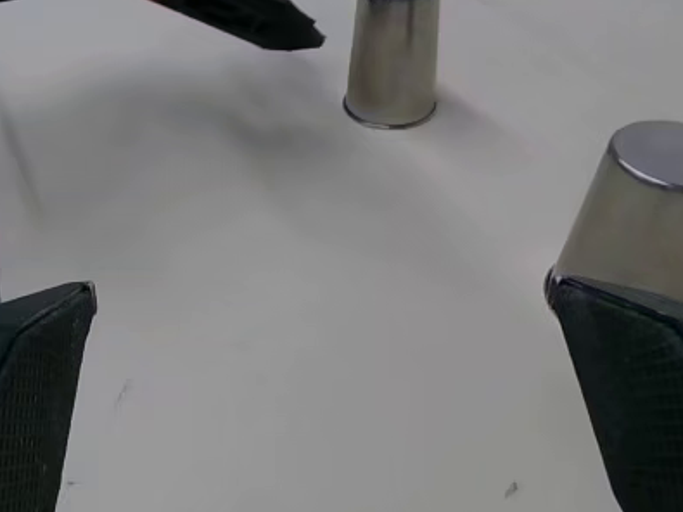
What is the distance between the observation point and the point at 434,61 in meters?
0.400

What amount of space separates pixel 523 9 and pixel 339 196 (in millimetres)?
255

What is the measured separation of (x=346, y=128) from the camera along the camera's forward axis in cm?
39.9

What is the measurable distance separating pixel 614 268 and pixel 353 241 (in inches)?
4.55

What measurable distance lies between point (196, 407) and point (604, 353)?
0.636 ft

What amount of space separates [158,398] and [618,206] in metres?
0.186

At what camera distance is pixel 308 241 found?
0.331m

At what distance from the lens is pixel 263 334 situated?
287 millimetres

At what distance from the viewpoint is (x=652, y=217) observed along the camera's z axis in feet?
0.826

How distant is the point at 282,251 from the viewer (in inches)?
12.80

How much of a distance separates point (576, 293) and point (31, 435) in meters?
0.076

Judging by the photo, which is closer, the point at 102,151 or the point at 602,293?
the point at 602,293

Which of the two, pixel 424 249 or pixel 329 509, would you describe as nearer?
pixel 329 509

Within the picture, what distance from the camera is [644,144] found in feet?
0.855

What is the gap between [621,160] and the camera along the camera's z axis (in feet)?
0.834

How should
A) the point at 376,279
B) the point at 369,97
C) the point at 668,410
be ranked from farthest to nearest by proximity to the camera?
the point at 369,97 > the point at 376,279 > the point at 668,410

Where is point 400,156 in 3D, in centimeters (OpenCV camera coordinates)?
(3.2, -5.5, 38.2)

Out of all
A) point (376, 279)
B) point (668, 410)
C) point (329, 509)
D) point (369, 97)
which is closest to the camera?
point (668, 410)

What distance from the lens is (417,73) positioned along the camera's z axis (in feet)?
1.284

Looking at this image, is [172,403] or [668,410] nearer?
[668,410]

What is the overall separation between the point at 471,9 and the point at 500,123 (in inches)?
5.75

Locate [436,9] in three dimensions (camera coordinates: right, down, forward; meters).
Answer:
(0.051, -0.134, 0.374)

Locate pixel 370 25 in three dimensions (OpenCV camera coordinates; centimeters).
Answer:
(1.5, -12.4, 36.7)
